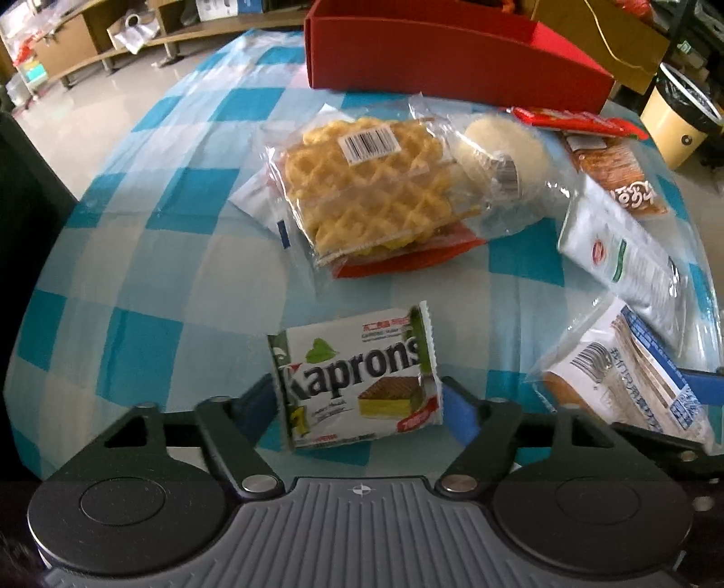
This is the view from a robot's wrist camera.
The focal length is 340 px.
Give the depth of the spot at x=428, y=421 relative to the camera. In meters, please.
0.140 m
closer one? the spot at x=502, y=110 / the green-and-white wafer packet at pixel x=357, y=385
the green-and-white wafer packet at pixel x=357, y=385
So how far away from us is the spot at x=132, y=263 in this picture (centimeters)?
17.9 cm
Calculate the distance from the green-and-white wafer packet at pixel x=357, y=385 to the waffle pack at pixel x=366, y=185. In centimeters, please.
8.7 cm
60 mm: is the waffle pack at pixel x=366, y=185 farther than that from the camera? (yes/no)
yes
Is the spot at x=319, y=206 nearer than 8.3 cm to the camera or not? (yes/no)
no
